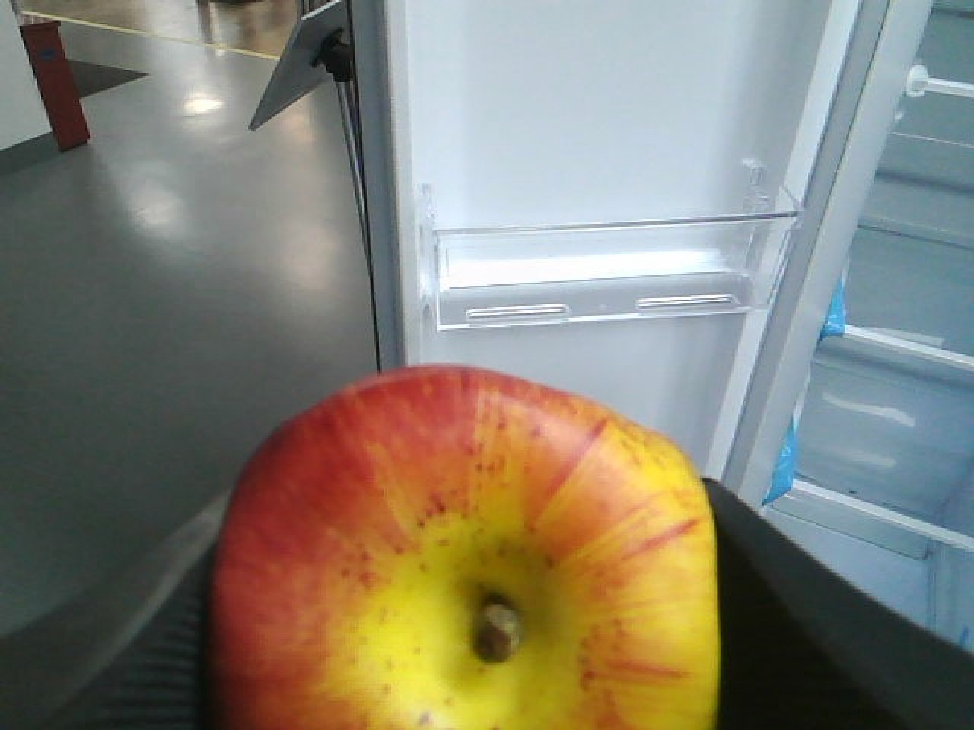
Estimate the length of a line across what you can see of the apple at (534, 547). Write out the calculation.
Physical size: about 6.0 cm
Endpoints: (218, 547), (714, 547)
Apparent size = 714 - 218 = 496 px
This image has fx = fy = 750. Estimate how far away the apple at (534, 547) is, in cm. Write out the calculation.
Depth = focal length * physical size / apparent size = 750 * 6.0 / 496 = 9.1 cm
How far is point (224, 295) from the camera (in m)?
2.603
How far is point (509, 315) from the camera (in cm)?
58.1
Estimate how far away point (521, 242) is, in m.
0.604
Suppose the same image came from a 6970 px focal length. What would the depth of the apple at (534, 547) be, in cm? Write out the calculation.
Depth = focal length * physical size / apparent size = 6970 * 6.0 / 496 = 84.3 cm
